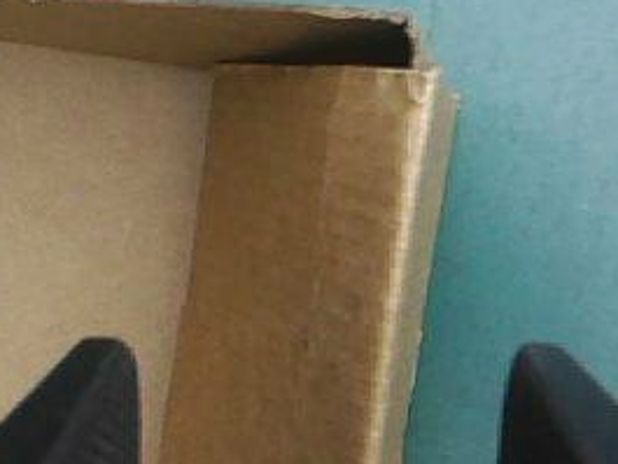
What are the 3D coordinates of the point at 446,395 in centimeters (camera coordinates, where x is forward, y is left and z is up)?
(29.1, -3.4, -4.0)

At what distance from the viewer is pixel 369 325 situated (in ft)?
0.639

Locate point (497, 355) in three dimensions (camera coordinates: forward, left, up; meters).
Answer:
(0.290, -0.047, -0.030)

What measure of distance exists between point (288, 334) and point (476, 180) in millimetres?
85

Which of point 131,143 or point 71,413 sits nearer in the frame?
point 71,413

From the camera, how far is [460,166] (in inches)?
11.34

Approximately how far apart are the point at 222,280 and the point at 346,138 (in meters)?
0.074

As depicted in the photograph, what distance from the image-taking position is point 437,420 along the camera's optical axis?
0.292 m

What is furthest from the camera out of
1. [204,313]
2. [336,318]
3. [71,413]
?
[204,313]

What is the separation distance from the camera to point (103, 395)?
0.344 feet

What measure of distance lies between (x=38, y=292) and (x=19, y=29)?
2.74 inches

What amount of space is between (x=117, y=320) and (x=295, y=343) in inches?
3.54

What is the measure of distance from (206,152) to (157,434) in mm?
73

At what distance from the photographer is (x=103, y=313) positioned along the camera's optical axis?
298 millimetres

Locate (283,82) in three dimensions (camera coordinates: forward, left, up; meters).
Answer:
(0.232, 0.005, 0.030)

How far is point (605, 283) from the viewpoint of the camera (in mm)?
285

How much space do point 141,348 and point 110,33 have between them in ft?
0.276

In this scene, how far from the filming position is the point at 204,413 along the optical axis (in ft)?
0.886

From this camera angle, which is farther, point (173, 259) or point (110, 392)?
point (173, 259)

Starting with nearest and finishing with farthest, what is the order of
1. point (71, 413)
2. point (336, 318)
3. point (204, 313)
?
1. point (71, 413)
2. point (336, 318)
3. point (204, 313)

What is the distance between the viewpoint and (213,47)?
0.253 m

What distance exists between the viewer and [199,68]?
0.955ft
